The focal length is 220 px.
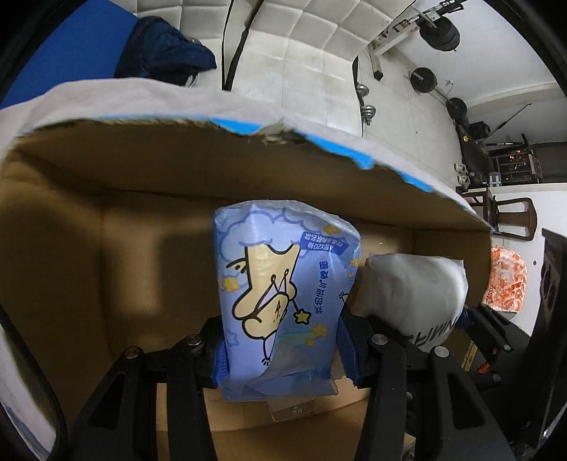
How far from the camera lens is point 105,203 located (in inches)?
4.51

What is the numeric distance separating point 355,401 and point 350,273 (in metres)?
0.25

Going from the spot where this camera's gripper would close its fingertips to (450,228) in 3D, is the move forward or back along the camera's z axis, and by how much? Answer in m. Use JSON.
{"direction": "forward", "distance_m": 0.048}

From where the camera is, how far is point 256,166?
0.257ft

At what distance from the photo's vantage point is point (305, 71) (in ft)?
1.71

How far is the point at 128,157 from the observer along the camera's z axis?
66 millimetres

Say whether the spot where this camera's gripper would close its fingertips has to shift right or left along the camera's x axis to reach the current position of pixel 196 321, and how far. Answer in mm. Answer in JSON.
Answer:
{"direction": "left", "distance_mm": 69}

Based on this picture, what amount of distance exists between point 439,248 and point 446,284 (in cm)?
11.7

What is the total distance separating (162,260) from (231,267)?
99 millimetres

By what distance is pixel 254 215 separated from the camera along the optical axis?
7.2 centimetres

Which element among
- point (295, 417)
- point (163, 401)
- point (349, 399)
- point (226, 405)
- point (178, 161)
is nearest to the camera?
point (178, 161)

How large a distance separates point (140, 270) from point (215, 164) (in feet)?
0.36

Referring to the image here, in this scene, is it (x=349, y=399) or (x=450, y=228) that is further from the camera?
(x=349, y=399)

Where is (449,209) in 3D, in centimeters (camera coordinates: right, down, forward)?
(10.5, -2.0, 10.8)

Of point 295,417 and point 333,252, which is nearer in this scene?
point 333,252

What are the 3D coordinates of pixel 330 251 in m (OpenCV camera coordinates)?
(0.019, 0.005, 0.089)

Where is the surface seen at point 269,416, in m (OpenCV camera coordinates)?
(-0.017, 0.191, 0.178)

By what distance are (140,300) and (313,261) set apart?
133 mm

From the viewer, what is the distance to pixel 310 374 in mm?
92

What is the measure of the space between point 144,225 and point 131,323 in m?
0.08

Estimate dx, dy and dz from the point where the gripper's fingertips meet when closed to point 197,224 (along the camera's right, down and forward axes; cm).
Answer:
(-6.4, -4.6, 1.9)

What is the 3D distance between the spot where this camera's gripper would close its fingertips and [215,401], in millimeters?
137

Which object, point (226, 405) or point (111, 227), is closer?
point (111, 227)

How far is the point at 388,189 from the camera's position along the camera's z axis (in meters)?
0.09

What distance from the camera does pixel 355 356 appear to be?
2.69 inches

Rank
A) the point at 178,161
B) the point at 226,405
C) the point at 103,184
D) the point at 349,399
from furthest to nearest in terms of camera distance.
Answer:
the point at 349,399
the point at 226,405
the point at 103,184
the point at 178,161

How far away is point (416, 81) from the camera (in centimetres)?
135.7
